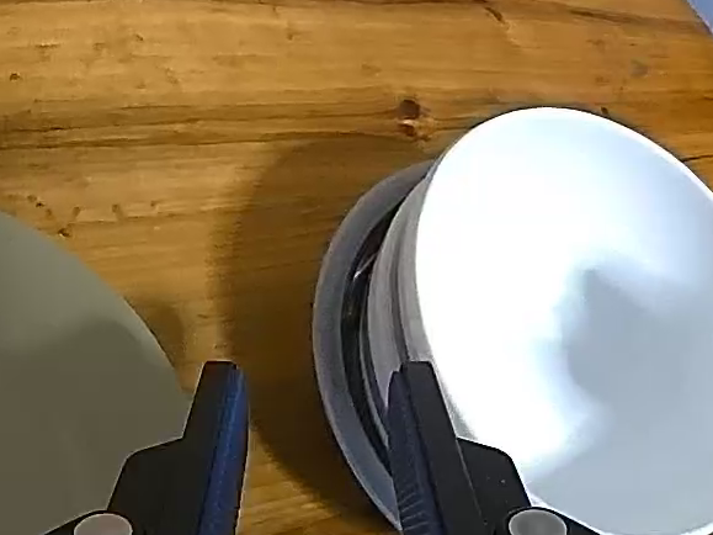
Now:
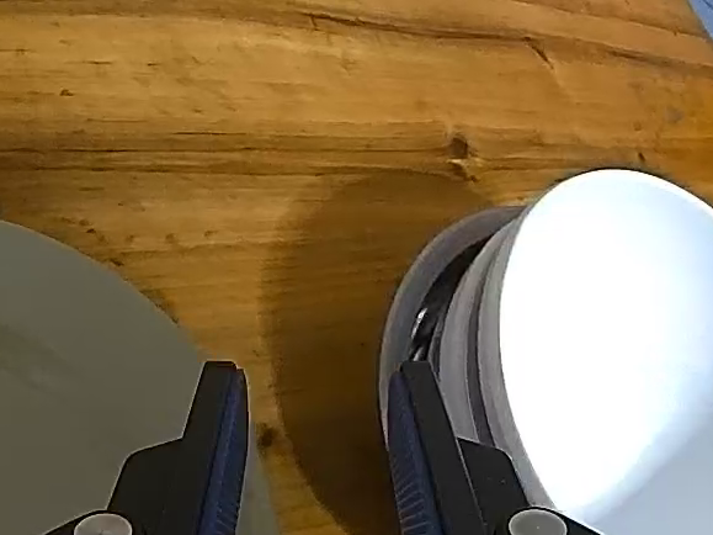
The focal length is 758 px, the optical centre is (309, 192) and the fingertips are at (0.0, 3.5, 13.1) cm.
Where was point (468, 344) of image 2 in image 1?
[391, 290]
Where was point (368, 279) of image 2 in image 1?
[316, 241]
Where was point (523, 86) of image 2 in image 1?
[477, 47]
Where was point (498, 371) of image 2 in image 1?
[416, 313]
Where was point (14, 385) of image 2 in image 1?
out of view
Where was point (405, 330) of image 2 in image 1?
[340, 283]
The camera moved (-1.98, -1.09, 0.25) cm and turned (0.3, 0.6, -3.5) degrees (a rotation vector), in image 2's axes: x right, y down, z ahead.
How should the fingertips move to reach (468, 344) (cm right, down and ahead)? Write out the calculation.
In image 1: (391, 290)
Lens distortion: small
Corrected for the turn = (391, 290) rotated by (-0.3, -0.6, 3.5) degrees = (377, 299)
Shift in x = 377 - 468 = -91 px
Pixels from centre = 377 - 309 = 68 px
Depth = (focal length * move right - pixels from centre * move ahead) / shift = (758 * (-1.98) - 68 * 0.25) / (-91) = (-1500.84 - 17) / (-91) = -1517.84 / (-91) = 16.7 cm
Right of the camera = (x - centre x) * depth / focal length = (468 - 309) * 16.7 / 758 = 3.5 cm
Down from the camera = (y - centre y) * depth / focal length = (344 - 192) * 16.7 / 758 = 3.3 cm
From the fingertips = (right, down, depth) - fingertips = (3.5, 3.3, 16.7) - (0.0, 3.5, 13.1) = (3.5, -0.2, 3.6) cm
Between the fingers? no
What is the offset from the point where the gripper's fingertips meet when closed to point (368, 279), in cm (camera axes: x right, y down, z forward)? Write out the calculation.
In image 1: (316, 241)
Lens distortion: small
Corrected for the turn = (316, 241) rotated by (-0.3, -0.6, 3.5) degrees = (305, 245)
Shift in x = 305 - 368 = -63 px
Pixels from centre = 305 - 309 = -4 px
Depth = (focal length * move right - pixels from centre * move ahead) / shift = (758 * (-1.98) - (-4) * 0.25) / (-63) = (-1500.84 - (-1)) / (-63) = -1499.84 / (-63) = 23.8 cm
Right of the camera = (x - centre x) * depth / focal length = (368 - 309) * 23.8 / 758 = 1.9 cm
Down from the camera = (y - centre y) * depth / focal length = (279 - 192) * 23.8 / 758 = 2.7 cm
From the fingertips = (right, down, depth) - fingertips = (1.9, 2.7, 23.8) - (0.0, 3.5, 13.1) = (1.9, -0.8, 10.7) cm
Between the fingers? no
